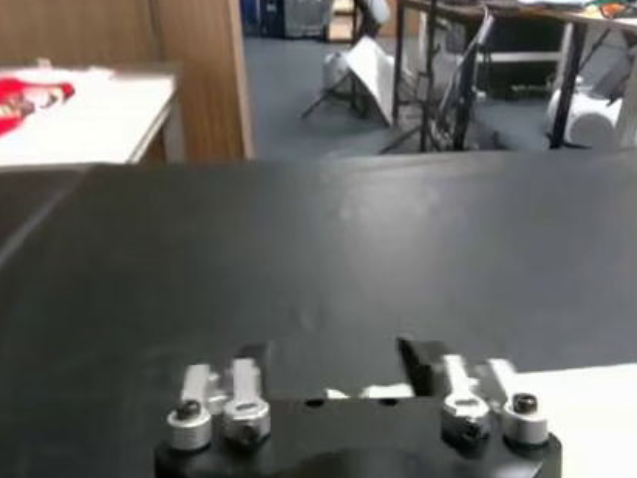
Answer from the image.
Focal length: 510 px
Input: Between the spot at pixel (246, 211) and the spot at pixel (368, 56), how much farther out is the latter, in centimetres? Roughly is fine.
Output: 277
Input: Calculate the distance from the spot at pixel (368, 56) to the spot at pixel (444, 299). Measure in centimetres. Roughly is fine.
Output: 313
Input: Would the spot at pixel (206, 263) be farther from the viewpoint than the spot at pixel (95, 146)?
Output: No
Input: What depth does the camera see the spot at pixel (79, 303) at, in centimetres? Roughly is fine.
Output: 34
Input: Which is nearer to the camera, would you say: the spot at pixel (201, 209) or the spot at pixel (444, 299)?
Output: spot at pixel (444, 299)
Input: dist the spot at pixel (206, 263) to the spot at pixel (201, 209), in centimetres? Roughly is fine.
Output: 9
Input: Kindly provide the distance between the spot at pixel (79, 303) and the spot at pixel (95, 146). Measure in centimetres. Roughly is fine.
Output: 35
